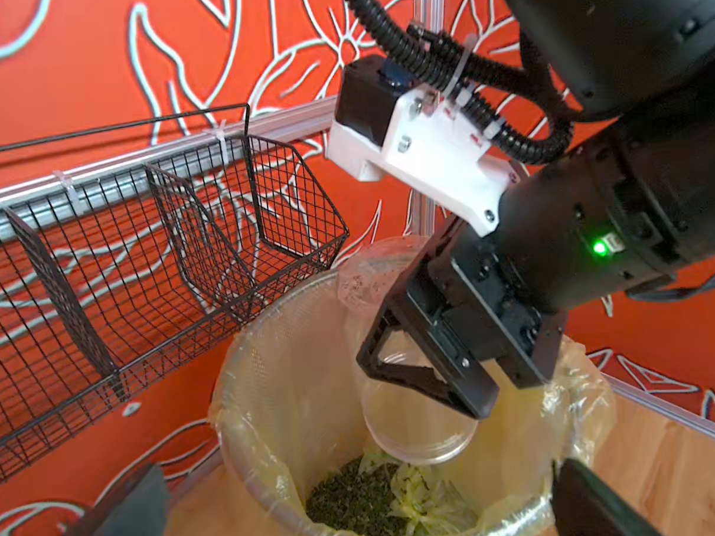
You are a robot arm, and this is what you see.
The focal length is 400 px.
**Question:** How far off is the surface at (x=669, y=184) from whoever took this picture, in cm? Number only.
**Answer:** 13.5

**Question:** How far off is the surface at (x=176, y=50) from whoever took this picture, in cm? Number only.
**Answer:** 38.3

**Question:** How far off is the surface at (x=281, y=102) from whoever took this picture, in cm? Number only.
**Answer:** 49.5

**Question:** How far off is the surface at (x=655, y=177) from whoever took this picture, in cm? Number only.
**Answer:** 13.7

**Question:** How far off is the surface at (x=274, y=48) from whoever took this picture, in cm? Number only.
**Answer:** 46.2

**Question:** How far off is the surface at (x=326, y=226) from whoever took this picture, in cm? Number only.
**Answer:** 58.5

